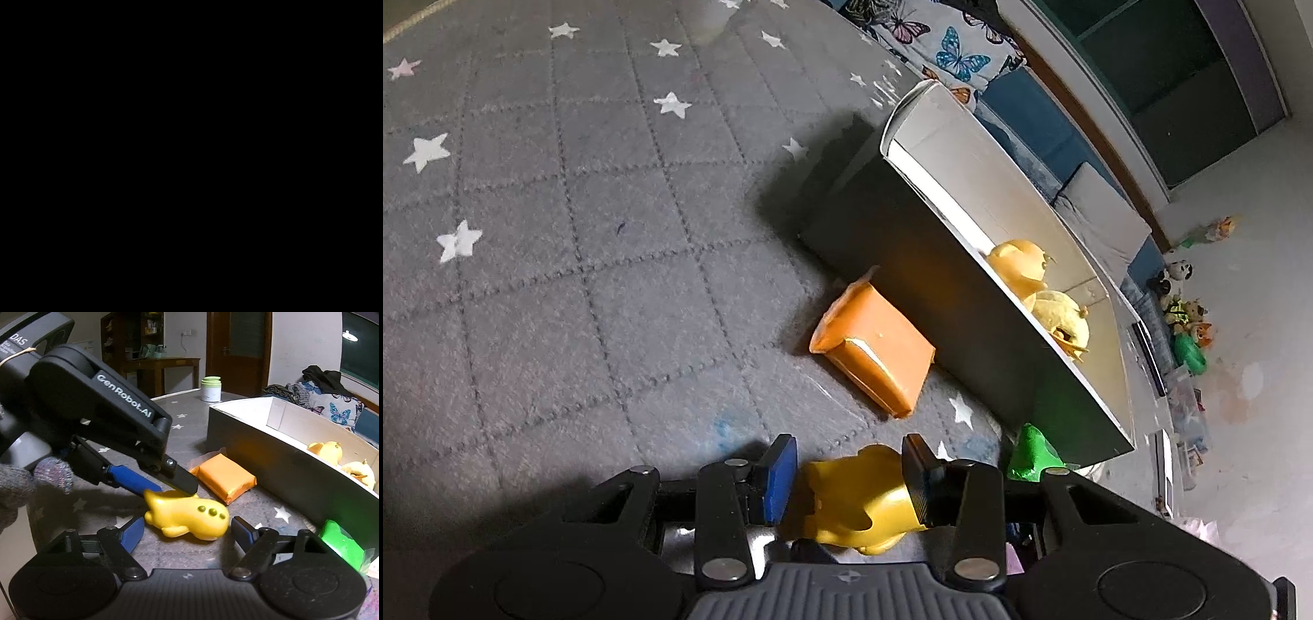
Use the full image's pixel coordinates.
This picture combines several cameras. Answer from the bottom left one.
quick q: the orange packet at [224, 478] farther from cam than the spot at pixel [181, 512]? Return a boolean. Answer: true
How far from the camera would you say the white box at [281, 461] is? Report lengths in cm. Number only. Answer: 17.2
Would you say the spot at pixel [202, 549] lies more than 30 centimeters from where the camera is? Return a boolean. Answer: false
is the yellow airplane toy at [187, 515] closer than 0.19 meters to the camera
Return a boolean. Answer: true
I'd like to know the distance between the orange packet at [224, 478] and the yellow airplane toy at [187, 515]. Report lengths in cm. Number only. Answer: 7.0
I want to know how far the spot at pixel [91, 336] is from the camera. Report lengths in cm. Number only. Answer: 281.7
